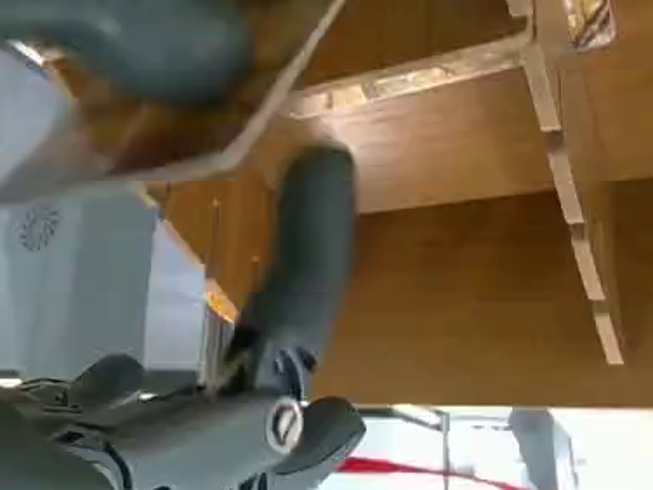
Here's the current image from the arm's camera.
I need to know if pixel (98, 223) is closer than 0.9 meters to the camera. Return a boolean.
False
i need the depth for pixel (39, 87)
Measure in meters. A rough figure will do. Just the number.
1.82
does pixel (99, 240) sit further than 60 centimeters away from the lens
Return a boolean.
True
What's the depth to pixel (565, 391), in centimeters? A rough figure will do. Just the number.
21
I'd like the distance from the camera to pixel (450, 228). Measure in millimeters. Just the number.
235
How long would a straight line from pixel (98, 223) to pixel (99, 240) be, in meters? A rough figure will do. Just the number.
0.03
